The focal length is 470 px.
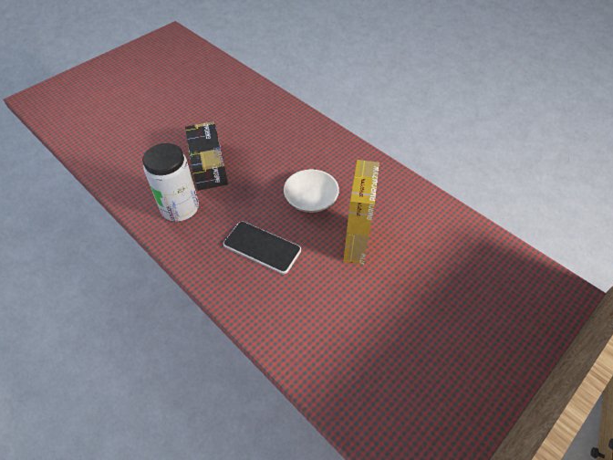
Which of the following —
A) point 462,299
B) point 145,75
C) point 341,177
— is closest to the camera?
point 462,299

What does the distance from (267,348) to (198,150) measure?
0.44m

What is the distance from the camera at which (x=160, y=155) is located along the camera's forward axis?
0.85 meters

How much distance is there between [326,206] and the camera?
926 mm

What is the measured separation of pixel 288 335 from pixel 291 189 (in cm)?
32.1

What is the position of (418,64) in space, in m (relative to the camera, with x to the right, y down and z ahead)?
(0.571, -0.847, 2.387)

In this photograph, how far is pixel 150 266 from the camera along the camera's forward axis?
5.415 ft

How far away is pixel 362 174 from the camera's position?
77.8 cm

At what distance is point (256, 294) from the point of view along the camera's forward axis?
84.2cm

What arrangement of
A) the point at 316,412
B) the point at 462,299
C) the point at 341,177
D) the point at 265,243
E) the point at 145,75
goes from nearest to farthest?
the point at 316,412 < the point at 462,299 < the point at 265,243 < the point at 341,177 < the point at 145,75

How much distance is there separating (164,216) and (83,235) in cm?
96.8

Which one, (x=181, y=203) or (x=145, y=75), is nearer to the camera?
(x=181, y=203)

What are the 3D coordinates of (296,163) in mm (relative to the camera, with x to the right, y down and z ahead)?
(-22, -148, 1042)

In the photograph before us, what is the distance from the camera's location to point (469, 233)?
0.93 meters

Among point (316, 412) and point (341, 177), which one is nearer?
point (316, 412)

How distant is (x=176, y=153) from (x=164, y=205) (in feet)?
0.37

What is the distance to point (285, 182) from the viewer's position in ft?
3.17

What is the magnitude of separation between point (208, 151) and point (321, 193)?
0.25m

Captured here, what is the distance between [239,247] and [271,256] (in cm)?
6.5

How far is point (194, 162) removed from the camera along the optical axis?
95.1 centimetres

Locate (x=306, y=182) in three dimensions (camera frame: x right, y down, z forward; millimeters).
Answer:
(-1, -102, 994)

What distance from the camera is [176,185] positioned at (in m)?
0.86

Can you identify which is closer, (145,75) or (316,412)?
(316,412)
